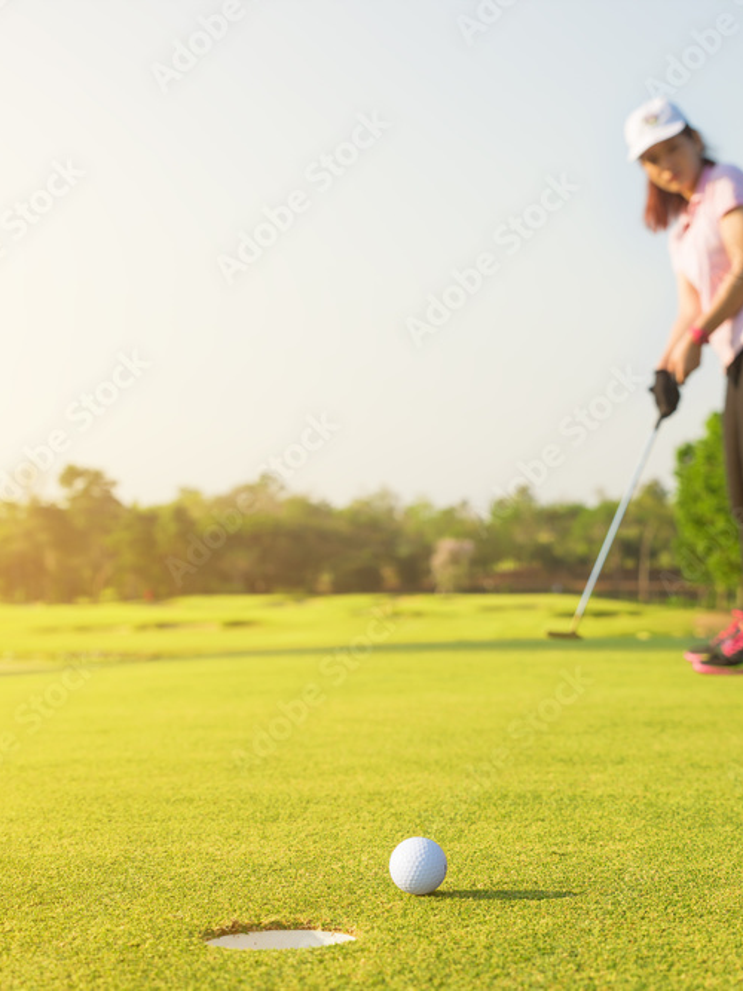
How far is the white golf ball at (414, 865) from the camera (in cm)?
216.6
